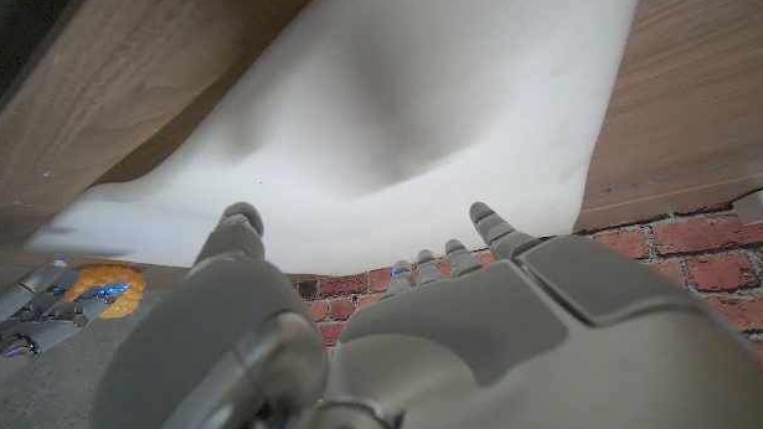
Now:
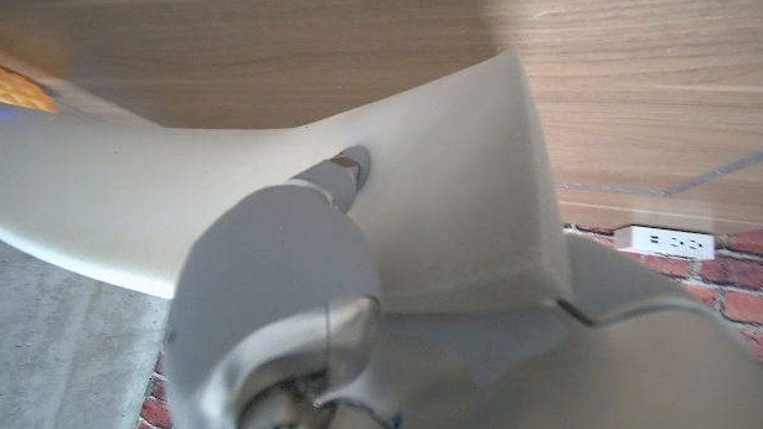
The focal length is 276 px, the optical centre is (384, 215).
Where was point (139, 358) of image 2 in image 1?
out of view
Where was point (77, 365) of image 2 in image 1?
out of view
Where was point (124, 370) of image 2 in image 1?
out of view
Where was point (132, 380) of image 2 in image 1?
out of view
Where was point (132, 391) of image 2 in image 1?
out of view
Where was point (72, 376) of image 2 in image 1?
out of view
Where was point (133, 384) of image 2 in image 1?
out of view
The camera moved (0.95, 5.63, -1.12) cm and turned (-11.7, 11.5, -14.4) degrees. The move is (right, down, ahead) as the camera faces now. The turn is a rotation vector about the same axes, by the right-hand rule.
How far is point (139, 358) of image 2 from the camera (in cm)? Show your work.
Match in image 1: out of view, so can't triangulate
Depth by eye ≈ 91.6 cm
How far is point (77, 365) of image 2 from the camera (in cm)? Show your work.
Match in image 1: out of view, so can't triangulate
Depth by eye ≈ 75.9 cm
